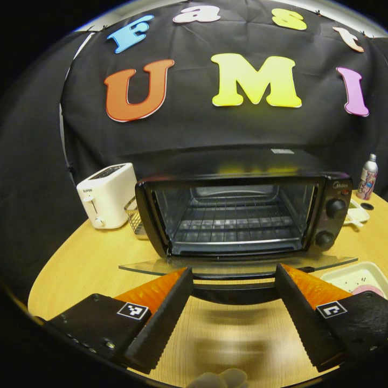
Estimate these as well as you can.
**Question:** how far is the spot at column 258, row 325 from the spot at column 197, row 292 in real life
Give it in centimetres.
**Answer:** ~12.7 centimetres.

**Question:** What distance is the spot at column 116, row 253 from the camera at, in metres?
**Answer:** ~0.351 metres.

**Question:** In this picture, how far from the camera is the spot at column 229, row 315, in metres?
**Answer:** ~0.188 metres.

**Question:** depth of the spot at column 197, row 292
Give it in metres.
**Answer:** ~0.144 metres.

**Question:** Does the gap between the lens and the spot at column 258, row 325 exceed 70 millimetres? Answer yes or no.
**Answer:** Yes.

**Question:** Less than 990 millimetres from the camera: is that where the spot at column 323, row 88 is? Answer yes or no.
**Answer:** Yes.

